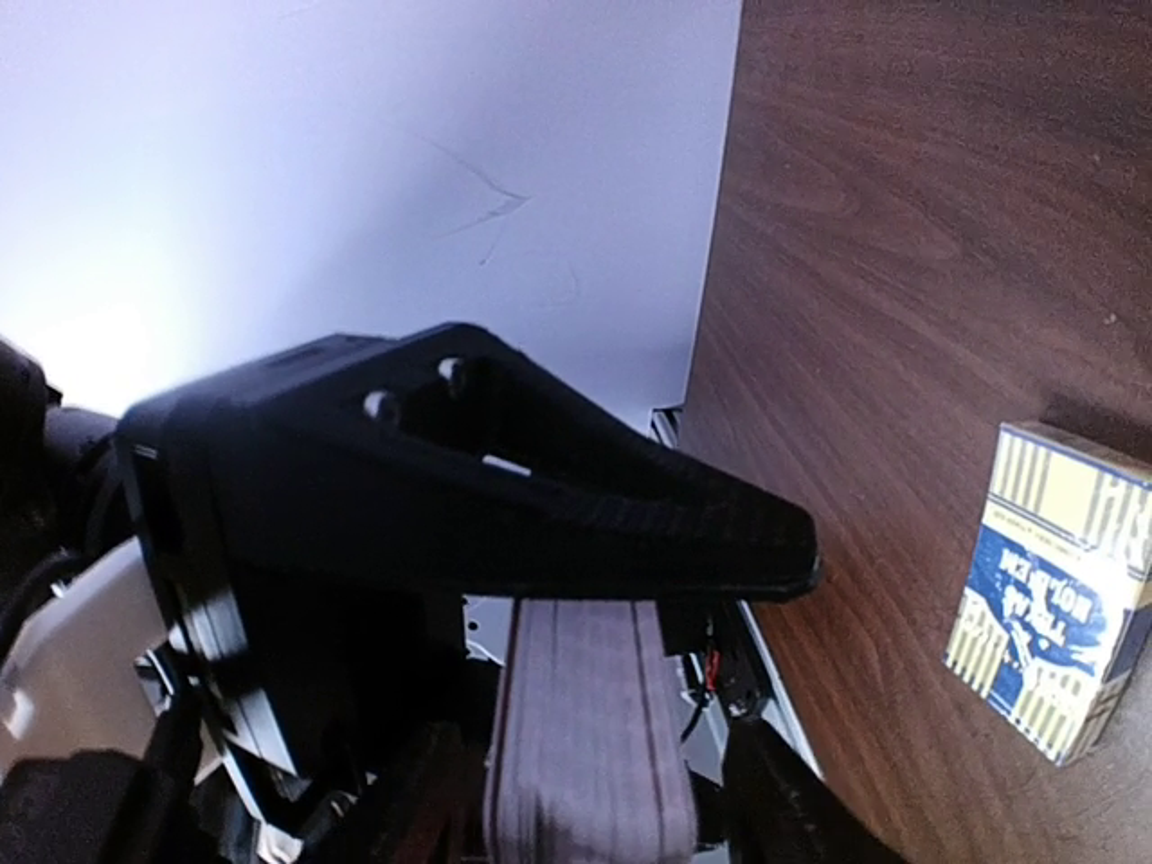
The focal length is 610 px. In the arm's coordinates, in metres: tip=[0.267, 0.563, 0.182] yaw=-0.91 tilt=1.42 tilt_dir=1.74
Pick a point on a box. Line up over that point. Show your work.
Box: at (1053, 620)
Spot straight below the gripper: (595, 754)
Offset right in the picture ≈ -0.024 m, after correcting for the viewing angle (in raw pixels, the point is right of the landing spot)
Offset up in the picture ≈ -0.002 m
Picture right, in the arm's axes = (cos(yaw), sin(yaw)) = (cos(-0.91), sin(-0.91)) = (0.614, -0.790)
Picture up, in the arm's axes = (-sin(yaw), cos(yaw)) = (0.790, 0.614)
Move = offset right × picture right + offset up × picture up = -0.024 × (0.614, -0.790) + (-0.002) × (0.790, 0.614) = (-0.016, 0.018) m
Goal = tip + move = (0.267, 0.563) + (-0.016, 0.018) = (0.251, 0.581) m
Length of the move = √((-0.016)² + 0.018²) = 0.024 m
Lined up before the move (within 0.02 m)? 0.024 ≥ 0.02, so no
